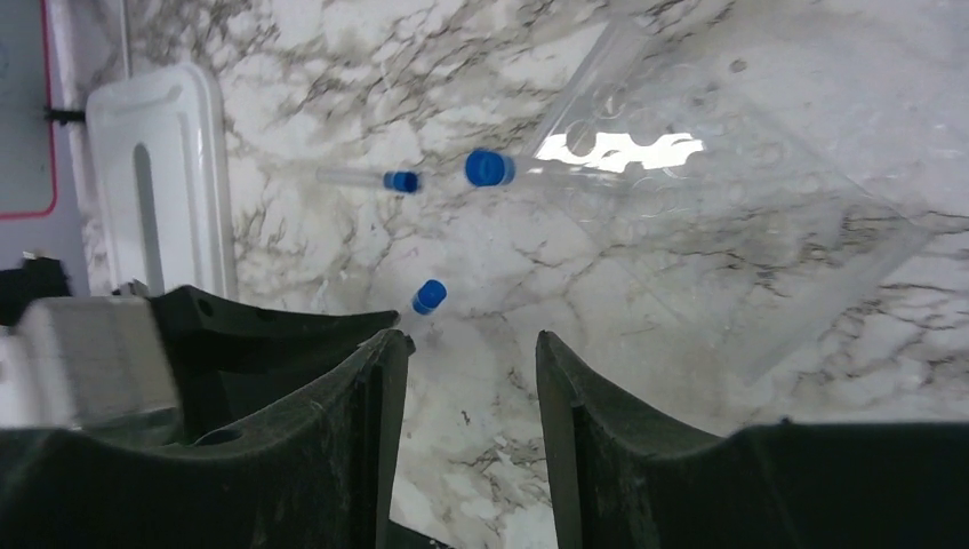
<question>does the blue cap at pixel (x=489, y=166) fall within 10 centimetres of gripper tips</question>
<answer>yes</answer>
